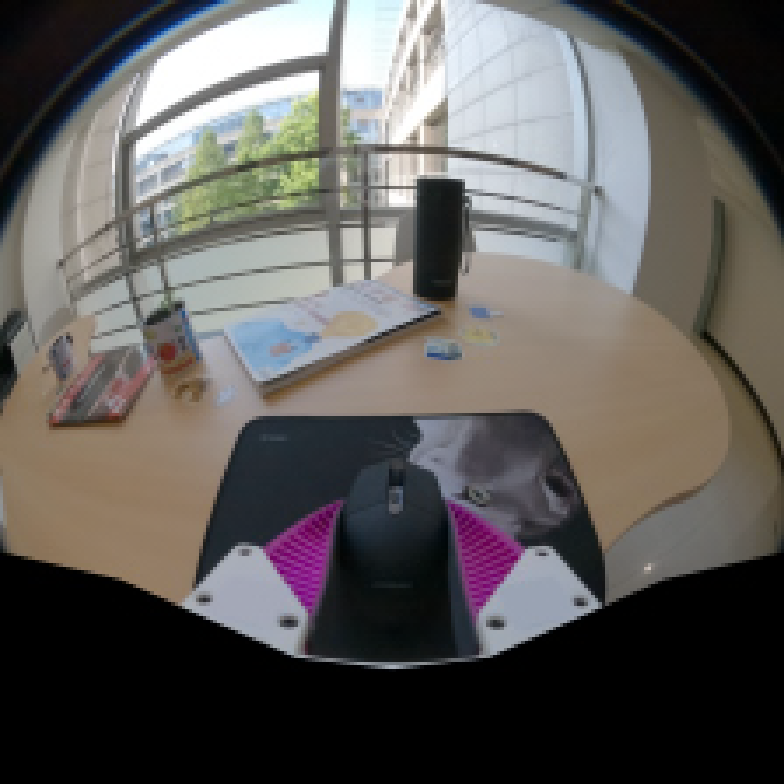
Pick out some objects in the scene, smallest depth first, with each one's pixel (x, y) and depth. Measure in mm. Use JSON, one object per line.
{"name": "black mouse pad", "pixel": [512, 470], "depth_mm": 236}
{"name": "small sticker", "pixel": [225, 397], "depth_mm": 310}
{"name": "patterned mug", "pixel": [173, 341], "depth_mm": 313}
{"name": "small sticker", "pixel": [435, 348], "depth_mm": 385}
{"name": "white book", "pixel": [299, 337], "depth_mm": 385}
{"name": "black cylindrical speaker", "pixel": [439, 201], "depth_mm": 401}
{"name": "small sticker", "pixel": [474, 334], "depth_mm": 416}

